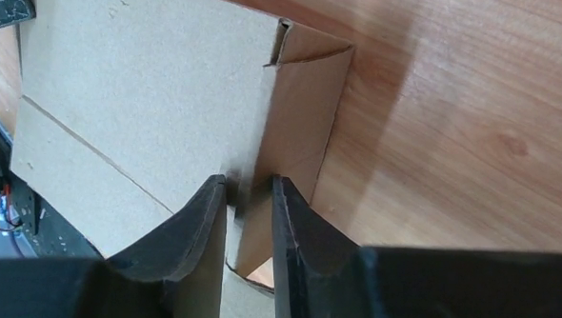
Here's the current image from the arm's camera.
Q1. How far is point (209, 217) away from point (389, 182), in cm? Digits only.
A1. 8.6

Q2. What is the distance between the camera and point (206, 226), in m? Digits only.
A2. 0.096

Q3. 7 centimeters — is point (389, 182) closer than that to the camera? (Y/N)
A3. N.

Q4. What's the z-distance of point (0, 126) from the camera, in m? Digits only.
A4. 0.469

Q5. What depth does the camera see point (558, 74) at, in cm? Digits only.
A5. 12.0

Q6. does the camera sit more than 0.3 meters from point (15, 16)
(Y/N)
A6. N.

